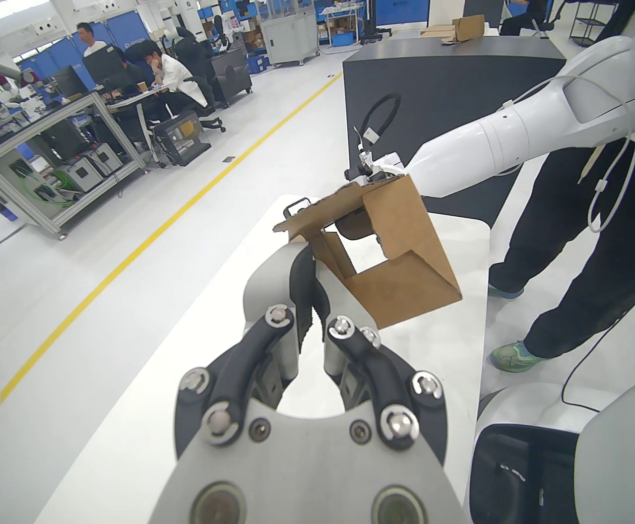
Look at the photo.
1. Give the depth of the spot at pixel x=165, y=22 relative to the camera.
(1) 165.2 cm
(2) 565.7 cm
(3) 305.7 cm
3
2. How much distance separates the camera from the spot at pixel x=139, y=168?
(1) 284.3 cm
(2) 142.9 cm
1
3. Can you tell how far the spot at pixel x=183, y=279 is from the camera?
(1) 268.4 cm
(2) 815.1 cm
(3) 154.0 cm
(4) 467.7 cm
3
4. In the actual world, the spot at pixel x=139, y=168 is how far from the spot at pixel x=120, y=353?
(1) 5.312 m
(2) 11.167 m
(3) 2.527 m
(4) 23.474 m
3
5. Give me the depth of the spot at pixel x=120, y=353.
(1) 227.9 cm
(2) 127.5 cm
2
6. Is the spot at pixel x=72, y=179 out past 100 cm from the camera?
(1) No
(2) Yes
2
